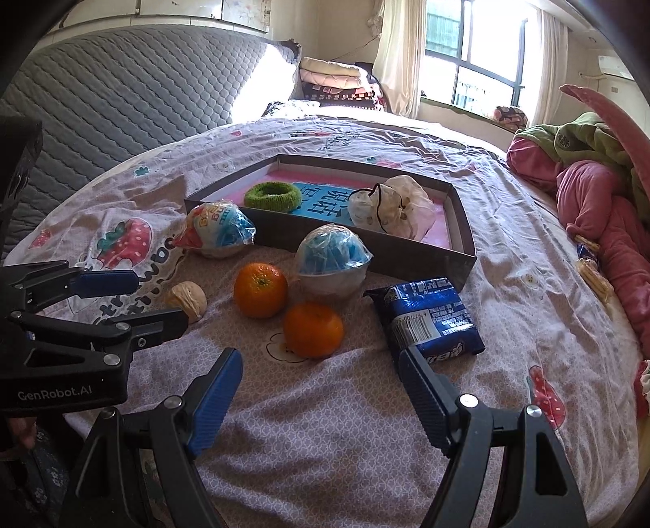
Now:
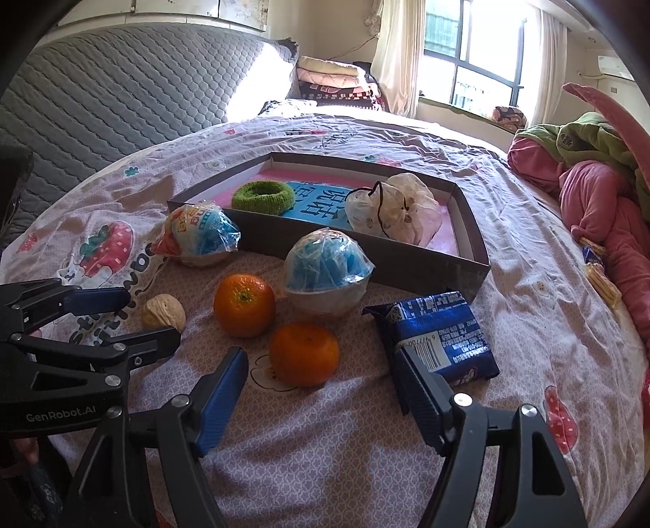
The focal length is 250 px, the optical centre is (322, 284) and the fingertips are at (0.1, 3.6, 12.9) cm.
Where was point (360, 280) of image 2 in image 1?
[360, 265]
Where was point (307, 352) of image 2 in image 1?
[316, 327]
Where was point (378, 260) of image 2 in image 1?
[377, 251]
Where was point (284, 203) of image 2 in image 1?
[292, 202]
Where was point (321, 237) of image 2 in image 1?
[328, 231]
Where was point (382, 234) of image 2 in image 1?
[381, 230]
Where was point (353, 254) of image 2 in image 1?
[354, 245]
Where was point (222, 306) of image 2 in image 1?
[242, 290]
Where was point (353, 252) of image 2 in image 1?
[354, 243]
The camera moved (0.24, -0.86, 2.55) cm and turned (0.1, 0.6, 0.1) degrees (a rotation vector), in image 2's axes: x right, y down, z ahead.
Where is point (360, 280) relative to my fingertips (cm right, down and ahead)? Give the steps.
In image 1: (360, 265)
Lens distortion: small
Without the rotation = (360, 265) rotated by (-0.1, -0.6, -0.1) degrees = (357, 265)
Disparity in y = 265 - 280 = -15 px
Pixels from centre = 265 - 284 = -19 px
Depth = (focal length × move down - pixels from centre × move ahead) / disparity = (250 × (-0.86) - (-19) × 2.55) / (-15) = (-215 - (-48.45)) / (-15) = -166.55 / (-15) = 11.1 cm
Right of the camera = (x - centre x) × depth / focal length = (360 - 322) × 11.1 / 250 = 1.7 cm
Down from the camera = (y - centre y) × depth / focal length = (280 - 284) × 11.1 / 250 = -0.2 cm
Offset = (right, down, depth) - fingertips = (1.7, -0.2, 11.1) - (0.1, 3.6, 12.9) = (1.6, -3.8, -1.8) cm
Would the fingertips close on that exact spot? no
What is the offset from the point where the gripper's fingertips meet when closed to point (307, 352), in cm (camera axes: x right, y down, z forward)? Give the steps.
In image 1: (316, 327)
Lens distortion: small
Without the rotation = (316, 327) rotated by (-0.1, -0.6, -0.1) degrees = (313, 327)
Disparity in y = 327 - 352 = -25 px
Pixels from centre = 327 - 284 = 43 px
Depth = (focal length × move down - pixels from centre × move ahead) / disparity = (250 × (-0.86) - 43 × 2.55) / (-25) = (-215 - 109.65) / (-25) = -324.65 / (-25) = 13.0 cm
Right of the camera = (x - centre x) × depth / focal length = (307 - 322) × 13.0 / 250 = -0.8 cm
Down from the camera = (y - centre y) × depth / focal length = (352 - 284) × 13.0 / 250 = 3.5 cm
Offset = (right, down, depth) - fingertips = (-0.8, 3.5, 13.0) - (0.1, 3.6, 12.9) = (-0.9, -0.1, 0.1) cm
Would the fingertips close on that exact spot? yes
